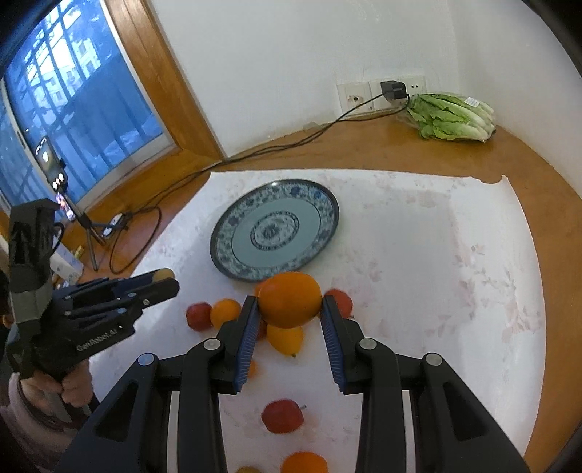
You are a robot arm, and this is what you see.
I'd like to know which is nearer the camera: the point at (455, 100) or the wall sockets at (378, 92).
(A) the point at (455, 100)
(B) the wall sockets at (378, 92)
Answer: (A)
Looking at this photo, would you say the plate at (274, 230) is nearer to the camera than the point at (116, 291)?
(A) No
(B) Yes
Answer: (A)
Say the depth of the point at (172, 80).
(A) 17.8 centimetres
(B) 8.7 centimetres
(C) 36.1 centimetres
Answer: (C)
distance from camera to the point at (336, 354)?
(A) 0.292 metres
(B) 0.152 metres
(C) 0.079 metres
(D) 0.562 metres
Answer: (C)
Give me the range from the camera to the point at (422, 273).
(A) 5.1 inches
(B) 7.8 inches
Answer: (B)
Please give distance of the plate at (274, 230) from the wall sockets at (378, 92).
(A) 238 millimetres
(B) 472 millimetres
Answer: (B)
